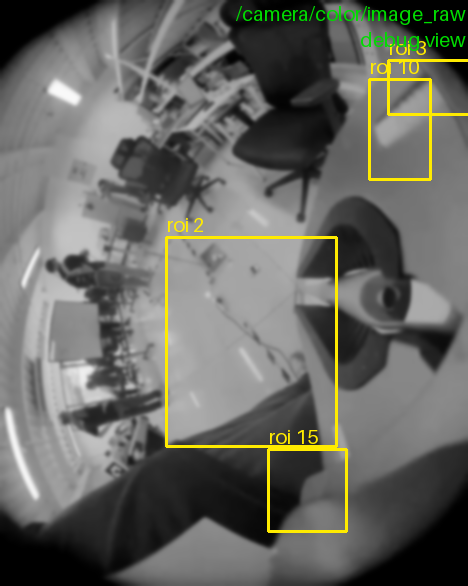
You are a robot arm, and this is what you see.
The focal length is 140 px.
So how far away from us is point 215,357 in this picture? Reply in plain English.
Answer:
Depth: 4.2 feet.
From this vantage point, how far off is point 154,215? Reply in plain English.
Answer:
About 8.7 feet from the camera.
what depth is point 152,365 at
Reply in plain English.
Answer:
Its depth is about 7.2 feet.
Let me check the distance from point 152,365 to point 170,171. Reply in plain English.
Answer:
9.9 feet
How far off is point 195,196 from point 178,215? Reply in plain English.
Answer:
2.0 feet or so.
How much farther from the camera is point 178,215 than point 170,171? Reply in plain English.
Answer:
Point 178,215 sits 2.3 feet further back.
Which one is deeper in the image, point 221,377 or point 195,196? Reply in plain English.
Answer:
Point 195,196 lies farther out.
